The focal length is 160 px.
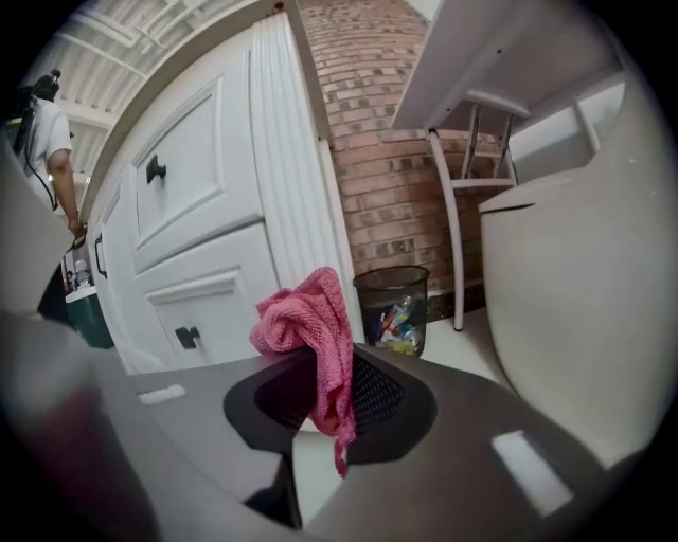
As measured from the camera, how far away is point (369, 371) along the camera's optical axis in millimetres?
78

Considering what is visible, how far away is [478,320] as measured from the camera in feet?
1.661

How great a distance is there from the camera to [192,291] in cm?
14.5

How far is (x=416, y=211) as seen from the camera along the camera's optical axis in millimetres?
545

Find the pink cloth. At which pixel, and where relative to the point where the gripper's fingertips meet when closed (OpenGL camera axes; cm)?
[309,326], offset (-1.0, 1.9, 1.8)

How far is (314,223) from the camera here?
11.7cm

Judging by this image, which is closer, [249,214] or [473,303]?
[249,214]

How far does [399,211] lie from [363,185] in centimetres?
16.3

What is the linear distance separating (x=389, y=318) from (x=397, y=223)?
0.343 metres

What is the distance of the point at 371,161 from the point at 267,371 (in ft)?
2.163

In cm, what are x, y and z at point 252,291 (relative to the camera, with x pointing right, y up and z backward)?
(-7.8, -2.1, -13.4)

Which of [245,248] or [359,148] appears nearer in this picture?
[245,248]

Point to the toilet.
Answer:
(593, 296)

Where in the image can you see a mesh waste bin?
[394,306]

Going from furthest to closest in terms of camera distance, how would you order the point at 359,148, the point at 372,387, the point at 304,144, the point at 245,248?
the point at 359,148
the point at 245,248
the point at 304,144
the point at 372,387

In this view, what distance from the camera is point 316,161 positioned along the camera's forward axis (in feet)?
0.351

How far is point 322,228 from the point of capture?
0.384 feet

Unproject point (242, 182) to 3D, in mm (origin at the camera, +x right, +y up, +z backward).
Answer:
(-83, 74, -116)

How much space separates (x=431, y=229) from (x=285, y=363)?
0.644 metres

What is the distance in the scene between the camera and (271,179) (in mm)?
112
